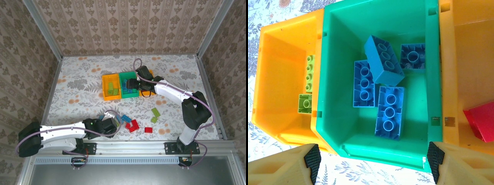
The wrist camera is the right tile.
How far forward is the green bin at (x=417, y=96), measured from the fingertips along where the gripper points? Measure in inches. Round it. Looks like 4 inches.
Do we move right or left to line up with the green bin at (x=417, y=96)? From what I can see, right.
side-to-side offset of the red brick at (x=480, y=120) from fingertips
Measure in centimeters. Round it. About 10 centimeters right, I think.
